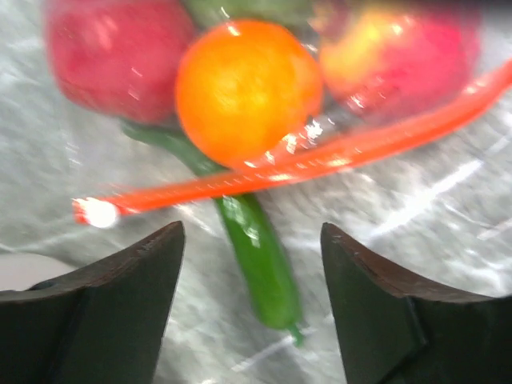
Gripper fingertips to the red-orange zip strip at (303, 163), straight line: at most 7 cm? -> yes
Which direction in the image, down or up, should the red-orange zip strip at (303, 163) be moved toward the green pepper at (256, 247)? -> down
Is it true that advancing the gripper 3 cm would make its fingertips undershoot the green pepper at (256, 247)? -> no
